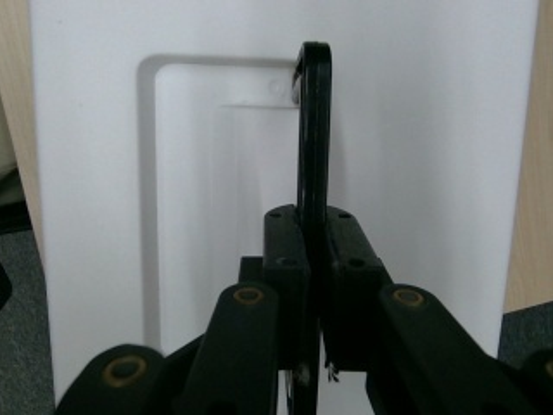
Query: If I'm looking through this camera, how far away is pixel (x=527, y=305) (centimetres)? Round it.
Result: 40cm
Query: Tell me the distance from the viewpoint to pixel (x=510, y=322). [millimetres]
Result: 1247mm
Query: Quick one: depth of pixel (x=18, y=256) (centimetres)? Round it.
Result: 86cm
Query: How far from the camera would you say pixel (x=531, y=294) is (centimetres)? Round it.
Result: 40cm
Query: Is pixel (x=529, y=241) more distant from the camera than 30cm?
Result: Yes
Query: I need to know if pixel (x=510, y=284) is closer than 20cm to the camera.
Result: No
